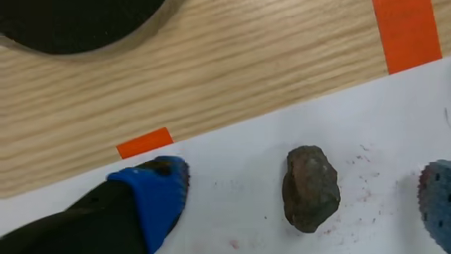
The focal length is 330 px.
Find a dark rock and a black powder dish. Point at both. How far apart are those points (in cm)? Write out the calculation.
Dark rock: at (311, 192), depth ≈ 10.1 cm
Black powder dish: at (60, 7), depth ≈ 10.1 cm
Offset across the image ≈ 9.7 cm
Depth offset = 10.1 - 10.1 = 0.0 cm
Total distance = √(offset across the image² + depth offset²) = √(9.7² + 0.0²) = 9.7 cm
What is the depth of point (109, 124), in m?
0.114
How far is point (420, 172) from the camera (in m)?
0.123
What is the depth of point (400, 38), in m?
0.113
